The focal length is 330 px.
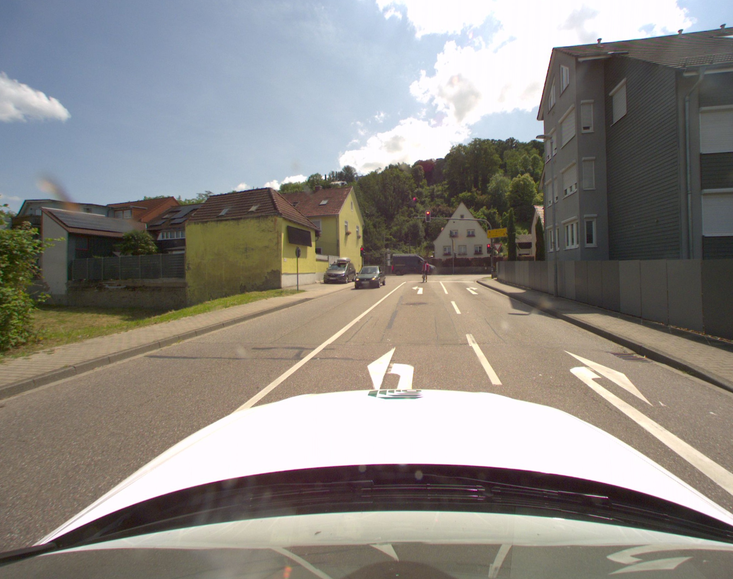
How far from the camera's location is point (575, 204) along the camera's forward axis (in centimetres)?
1468

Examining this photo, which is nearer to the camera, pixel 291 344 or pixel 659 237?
pixel 291 344

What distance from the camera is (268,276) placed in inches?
835

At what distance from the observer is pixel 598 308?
9504 millimetres

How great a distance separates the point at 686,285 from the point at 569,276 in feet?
18.4

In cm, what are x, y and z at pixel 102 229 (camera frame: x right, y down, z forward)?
(-2613, -595, 3421)

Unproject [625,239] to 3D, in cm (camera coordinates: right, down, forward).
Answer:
(1082, -204, 1277)

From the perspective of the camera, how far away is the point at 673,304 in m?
6.60

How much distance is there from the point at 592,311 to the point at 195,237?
2403 centimetres

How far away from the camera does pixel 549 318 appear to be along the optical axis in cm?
880

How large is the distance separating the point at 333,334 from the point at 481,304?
22.3 ft

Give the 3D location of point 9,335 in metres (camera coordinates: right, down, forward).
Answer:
(-5.96, 0.73, 6.02)

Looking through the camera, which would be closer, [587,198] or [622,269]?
[622,269]

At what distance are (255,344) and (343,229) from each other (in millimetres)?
26362

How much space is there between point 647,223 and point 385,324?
10904 millimetres

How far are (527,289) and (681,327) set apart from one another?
31.4ft

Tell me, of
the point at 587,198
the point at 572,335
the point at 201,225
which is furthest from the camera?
the point at 201,225

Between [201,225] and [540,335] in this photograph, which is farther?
[201,225]

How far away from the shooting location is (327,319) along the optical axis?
945 cm

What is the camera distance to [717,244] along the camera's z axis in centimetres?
951

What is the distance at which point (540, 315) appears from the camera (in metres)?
9.29

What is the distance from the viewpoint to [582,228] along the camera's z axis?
14.2 m

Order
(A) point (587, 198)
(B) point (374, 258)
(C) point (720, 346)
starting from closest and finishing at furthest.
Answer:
1. (C) point (720, 346)
2. (A) point (587, 198)
3. (B) point (374, 258)
